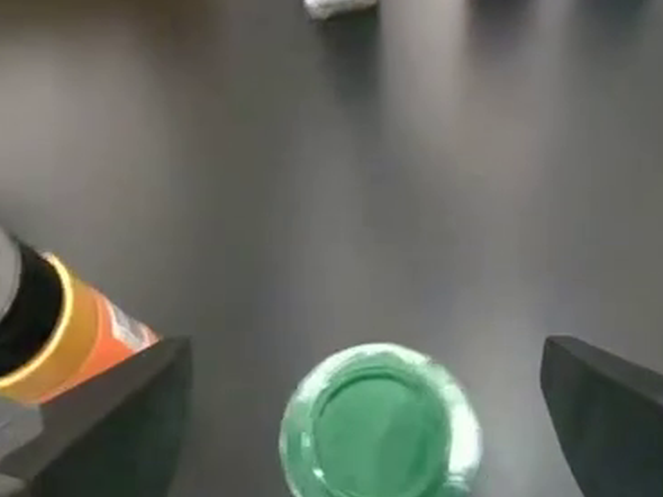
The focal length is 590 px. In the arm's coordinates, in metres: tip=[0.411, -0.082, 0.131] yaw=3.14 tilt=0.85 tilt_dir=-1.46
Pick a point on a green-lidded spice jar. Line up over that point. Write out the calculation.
Green-lidded spice jar: pixel (381, 425)
Spot straight below the gripper: (378, 398)
Error right in the image ≈ 0.000 m
Error up in the image ≈ -0.006 m
Image right, in the arm's axes = (cos(yaw), sin(yaw)) = (cos(3.14), sin(3.14)) = (-1.000, 0.002)
Image up, in the arm's axes = (-sin(yaw), cos(yaw)) = (-0.002, -1.000)
Move = error right · image right + error up · image up = 0.000 · (-1.000, 0.002) + (-0.006) · (-0.002, -1.000) = (0.000, 0.006) m
Goal = tip + move = (0.411, -0.082) + (0.000, 0.006) = (0.411, -0.076) m
Length of the move = √(0.000² + 0.006²) = 0.006 m
Lined up to begin with (within 0.02 m)? 0.006 < 0.02, so yes
